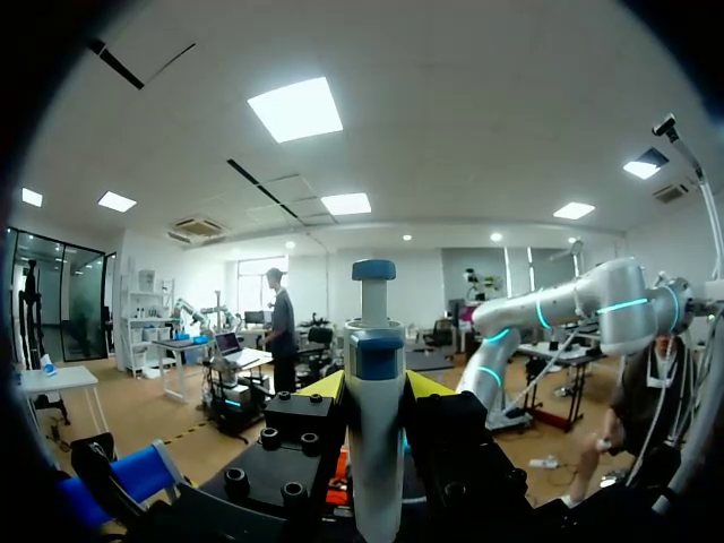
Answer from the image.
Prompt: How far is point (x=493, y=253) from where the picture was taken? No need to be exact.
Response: Roughly 533cm from the viewpoint.

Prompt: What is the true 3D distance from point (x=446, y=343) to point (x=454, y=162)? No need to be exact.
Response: Approximately 346cm.

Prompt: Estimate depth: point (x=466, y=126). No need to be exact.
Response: Close to 160cm.

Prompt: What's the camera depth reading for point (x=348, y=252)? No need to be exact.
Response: About 549cm from the camera.

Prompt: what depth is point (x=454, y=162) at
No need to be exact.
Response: It's 219cm away.

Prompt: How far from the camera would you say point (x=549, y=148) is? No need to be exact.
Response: Looks like 164cm.

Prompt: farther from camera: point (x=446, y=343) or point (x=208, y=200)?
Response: That's point (x=446, y=343).

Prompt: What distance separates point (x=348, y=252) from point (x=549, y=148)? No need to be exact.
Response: Somewhere around 454cm.

